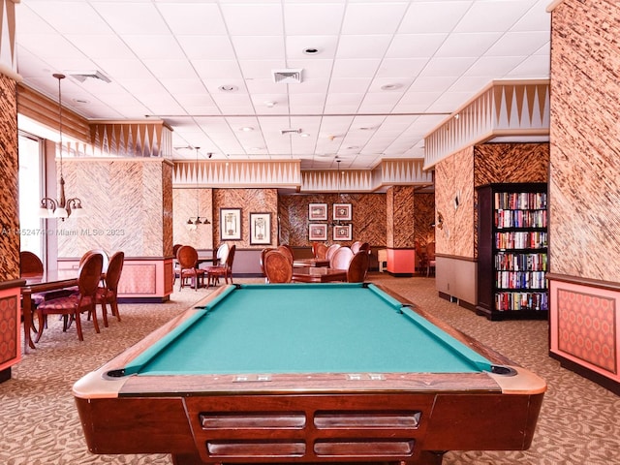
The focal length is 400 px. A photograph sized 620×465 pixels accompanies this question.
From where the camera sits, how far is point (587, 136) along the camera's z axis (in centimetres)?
338

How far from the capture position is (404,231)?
40.4ft

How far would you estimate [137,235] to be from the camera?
7492mm

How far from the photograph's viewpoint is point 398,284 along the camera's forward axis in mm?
10305

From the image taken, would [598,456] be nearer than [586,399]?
Yes

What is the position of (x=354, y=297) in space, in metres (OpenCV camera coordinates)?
(0.33, 0.48, 2.93)

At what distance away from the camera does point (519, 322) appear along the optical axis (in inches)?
227

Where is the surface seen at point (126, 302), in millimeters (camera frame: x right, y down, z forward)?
(-3505, 1341, 7555)

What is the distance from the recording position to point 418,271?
1384 cm

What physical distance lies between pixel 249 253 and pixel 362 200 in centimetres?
459

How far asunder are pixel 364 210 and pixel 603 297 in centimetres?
1112

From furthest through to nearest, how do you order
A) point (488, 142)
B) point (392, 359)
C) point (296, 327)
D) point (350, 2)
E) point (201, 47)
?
1. point (488, 142)
2. point (201, 47)
3. point (350, 2)
4. point (296, 327)
5. point (392, 359)

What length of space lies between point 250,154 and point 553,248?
8193mm

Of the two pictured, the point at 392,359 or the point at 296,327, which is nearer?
the point at 392,359

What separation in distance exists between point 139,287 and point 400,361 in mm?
7021

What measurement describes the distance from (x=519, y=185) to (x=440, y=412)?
5.42m

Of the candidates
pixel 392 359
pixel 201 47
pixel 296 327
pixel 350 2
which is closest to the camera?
pixel 392 359

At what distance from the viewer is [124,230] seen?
753 cm

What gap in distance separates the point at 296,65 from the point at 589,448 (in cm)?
463

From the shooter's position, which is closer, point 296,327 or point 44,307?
point 296,327

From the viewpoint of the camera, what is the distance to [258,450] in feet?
4.00

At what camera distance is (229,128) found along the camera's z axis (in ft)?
25.9

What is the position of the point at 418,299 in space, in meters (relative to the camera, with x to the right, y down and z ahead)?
(2.13, 1.31, 7.72)
